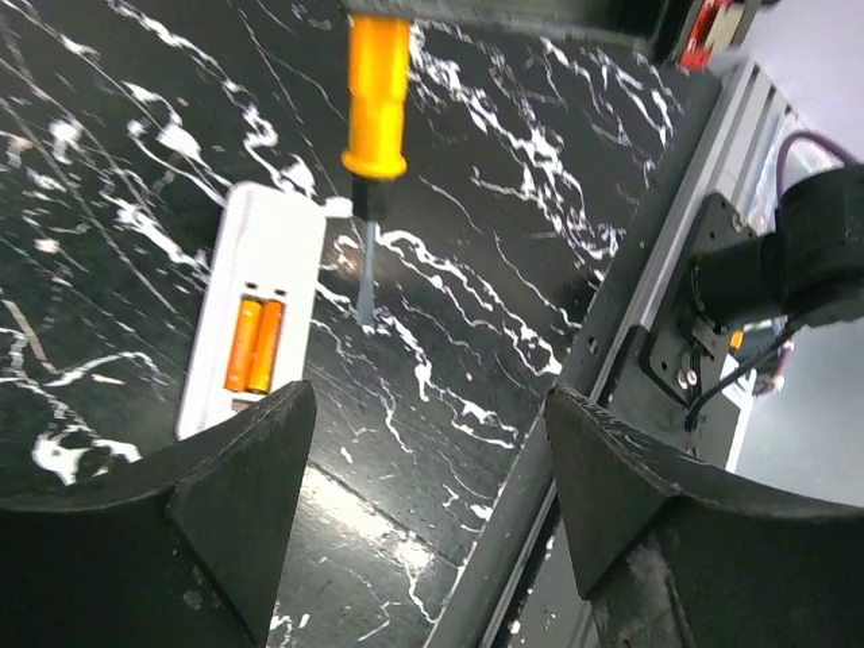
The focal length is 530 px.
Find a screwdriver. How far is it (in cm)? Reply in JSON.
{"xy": [380, 57], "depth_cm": 14.0}
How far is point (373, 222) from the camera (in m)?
0.172
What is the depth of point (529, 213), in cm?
36.5
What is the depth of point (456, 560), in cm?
28.5
